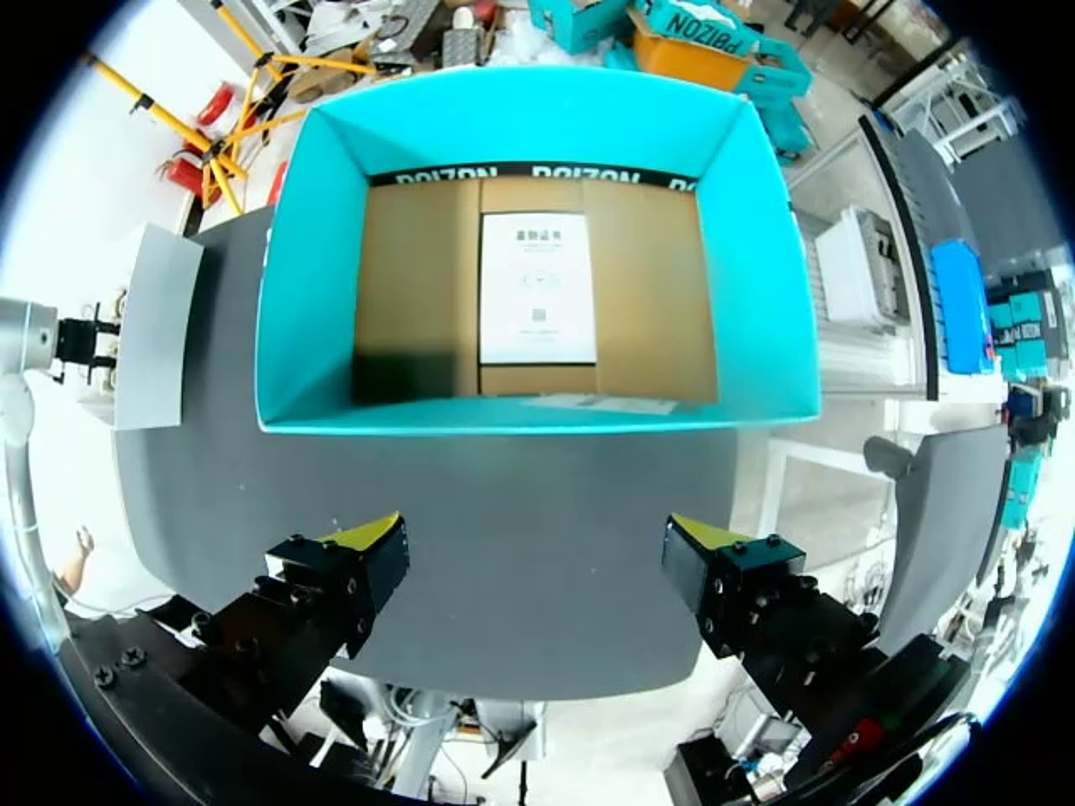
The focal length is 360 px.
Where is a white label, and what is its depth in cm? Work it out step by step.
Location: (534, 252)
Opposite edges: (481, 288), (592, 288)
Size in pixels = 592 - 481 = 111 px
Real size ≈ 11.3 cm
Depth = focal length · real size / size in pixels = 360 · 11.3 / 111 = 36.6 cm
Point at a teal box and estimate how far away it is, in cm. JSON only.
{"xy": [363, 138], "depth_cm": 25.2}
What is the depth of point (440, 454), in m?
0.349
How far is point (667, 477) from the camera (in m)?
0.353
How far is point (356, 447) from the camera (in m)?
0.348
